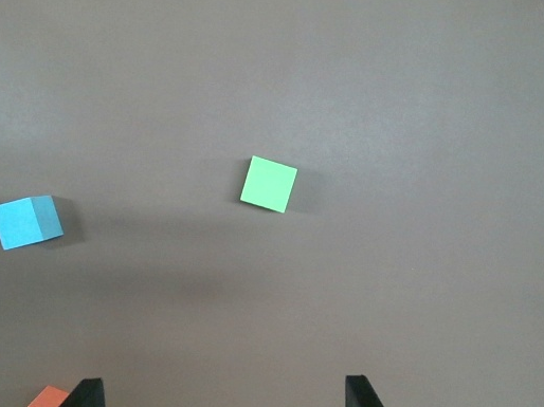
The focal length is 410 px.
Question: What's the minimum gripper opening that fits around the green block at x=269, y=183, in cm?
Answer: ~6.2 cm.

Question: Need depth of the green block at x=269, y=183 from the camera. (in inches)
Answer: ~21.0 in.

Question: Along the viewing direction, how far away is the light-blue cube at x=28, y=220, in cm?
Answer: ~54.9 cm.

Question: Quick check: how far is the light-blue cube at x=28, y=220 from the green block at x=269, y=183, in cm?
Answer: ~32.8 cm.

